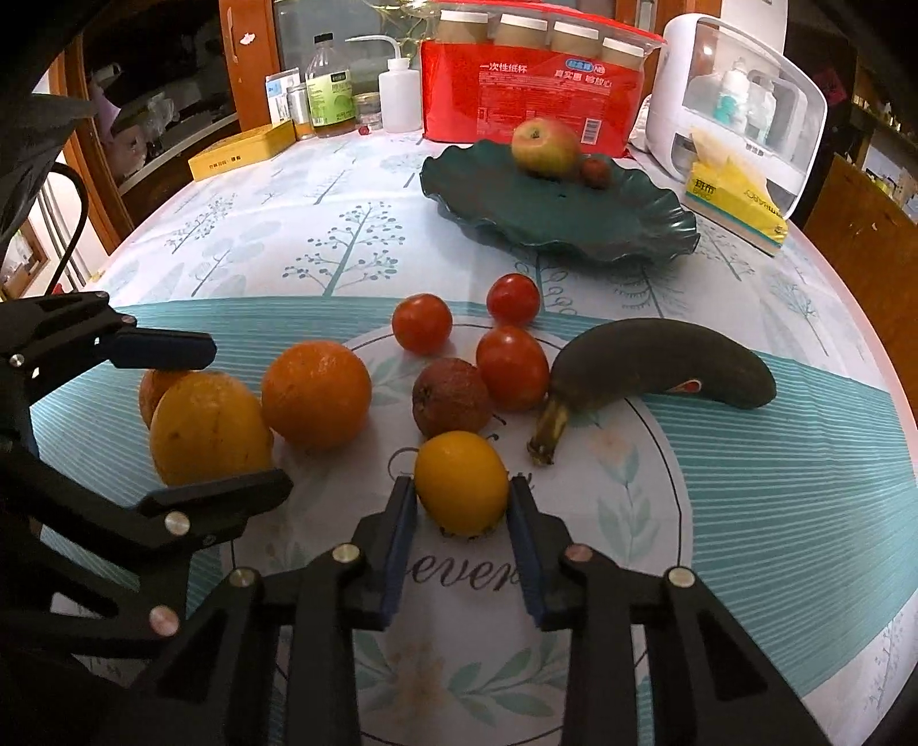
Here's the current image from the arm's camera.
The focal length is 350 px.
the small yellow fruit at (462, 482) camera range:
11cm
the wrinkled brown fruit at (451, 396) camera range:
13cm
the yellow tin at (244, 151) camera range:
38cm
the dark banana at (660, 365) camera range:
14cm
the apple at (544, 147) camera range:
26cm
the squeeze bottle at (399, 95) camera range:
37cm
